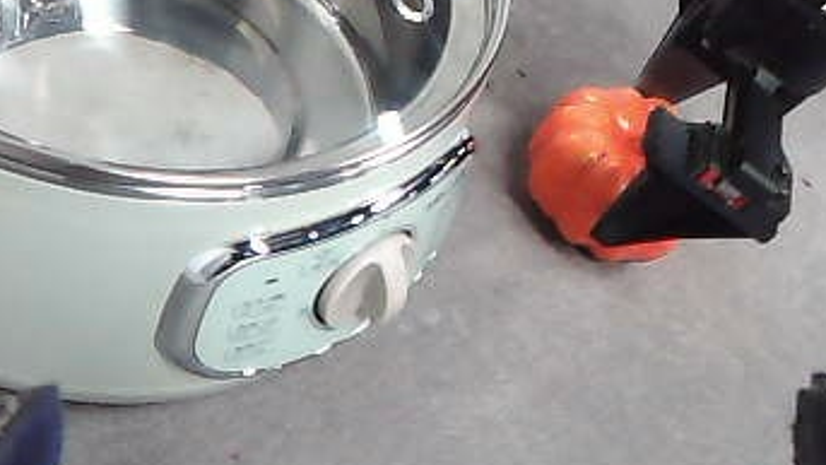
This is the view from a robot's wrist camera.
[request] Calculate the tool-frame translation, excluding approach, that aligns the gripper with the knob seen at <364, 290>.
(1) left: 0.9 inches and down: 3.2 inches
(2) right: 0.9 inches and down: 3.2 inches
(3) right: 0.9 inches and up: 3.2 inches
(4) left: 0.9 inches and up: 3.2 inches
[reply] 1
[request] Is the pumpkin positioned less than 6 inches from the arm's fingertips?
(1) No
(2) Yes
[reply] 1
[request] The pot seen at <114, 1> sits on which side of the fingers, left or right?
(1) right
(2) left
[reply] 2
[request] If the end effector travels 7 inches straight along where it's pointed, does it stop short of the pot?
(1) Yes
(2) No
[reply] 1
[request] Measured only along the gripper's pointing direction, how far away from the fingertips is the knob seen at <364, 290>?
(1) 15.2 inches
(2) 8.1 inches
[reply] 2
